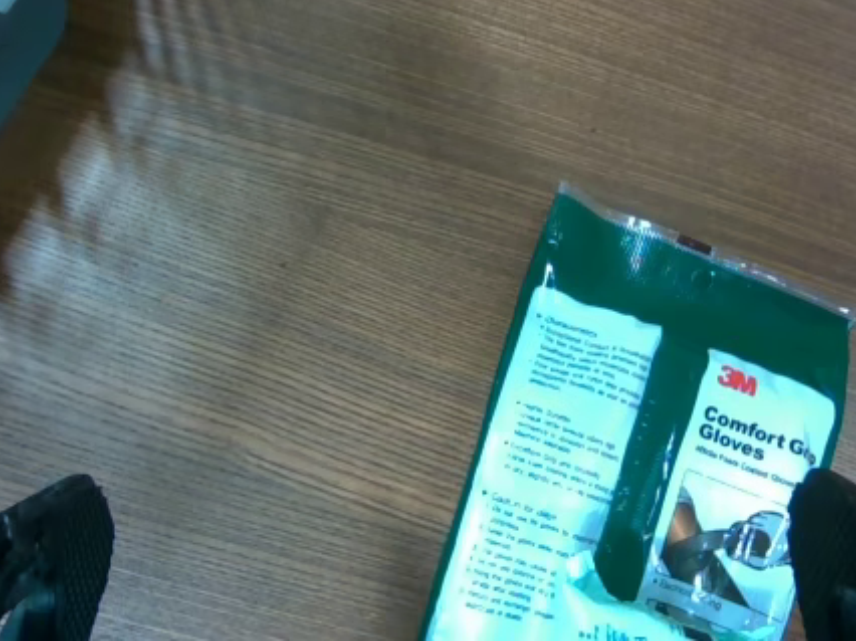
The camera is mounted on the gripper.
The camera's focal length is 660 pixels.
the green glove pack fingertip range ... 165 mm
